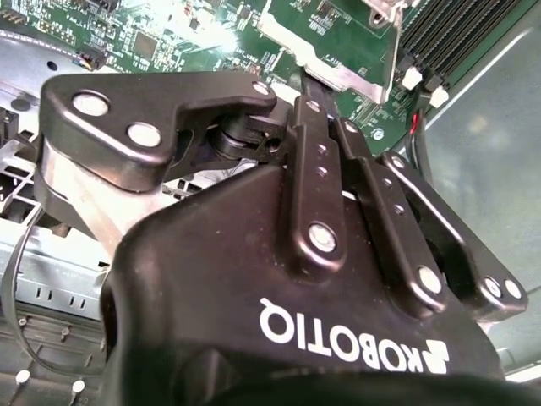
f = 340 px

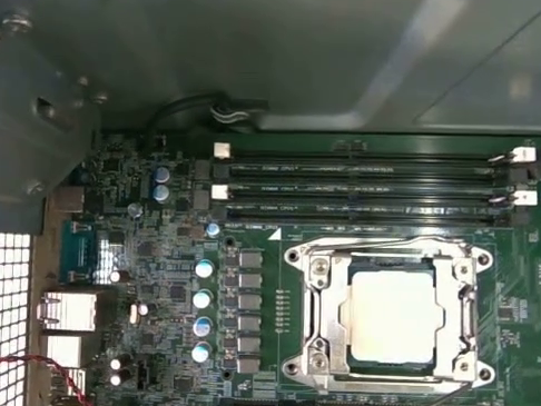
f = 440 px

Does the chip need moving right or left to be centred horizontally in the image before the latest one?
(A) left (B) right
B
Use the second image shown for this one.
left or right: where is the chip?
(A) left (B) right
B
